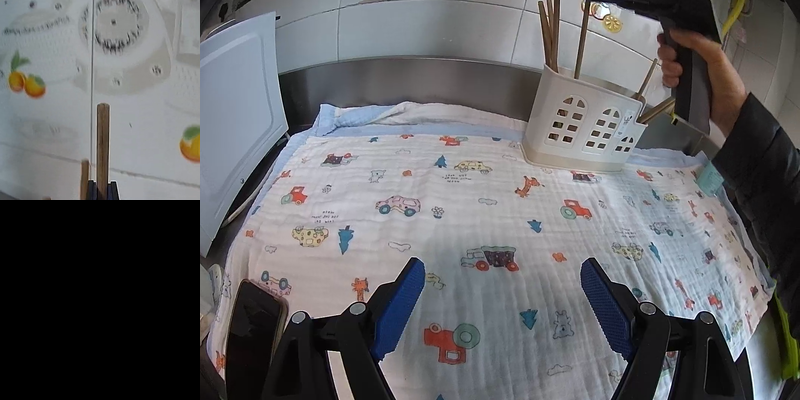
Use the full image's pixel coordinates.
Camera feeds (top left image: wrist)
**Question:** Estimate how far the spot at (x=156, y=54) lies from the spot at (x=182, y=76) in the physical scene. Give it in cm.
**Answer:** Roughly 3.2 centimeters

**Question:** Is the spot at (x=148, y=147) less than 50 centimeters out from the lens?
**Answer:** Yes

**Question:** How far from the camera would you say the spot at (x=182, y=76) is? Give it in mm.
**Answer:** Roughly 186 millimeters

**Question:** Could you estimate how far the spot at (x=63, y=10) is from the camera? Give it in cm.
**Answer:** Roughly 22.0 centimeters

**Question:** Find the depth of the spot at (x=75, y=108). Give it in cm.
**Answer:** Roughly 23.6 centimeters

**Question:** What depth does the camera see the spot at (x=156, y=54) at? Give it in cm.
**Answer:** Roughly 19.2 centimeters

